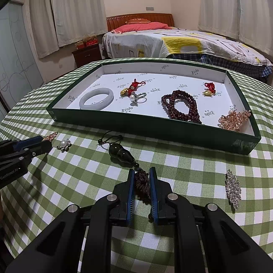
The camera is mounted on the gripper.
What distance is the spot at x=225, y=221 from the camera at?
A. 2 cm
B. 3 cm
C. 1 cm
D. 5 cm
D

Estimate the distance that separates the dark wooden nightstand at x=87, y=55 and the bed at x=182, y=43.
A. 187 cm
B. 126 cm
A

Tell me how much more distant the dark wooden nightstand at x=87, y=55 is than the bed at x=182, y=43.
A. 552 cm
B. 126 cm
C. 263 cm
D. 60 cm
B

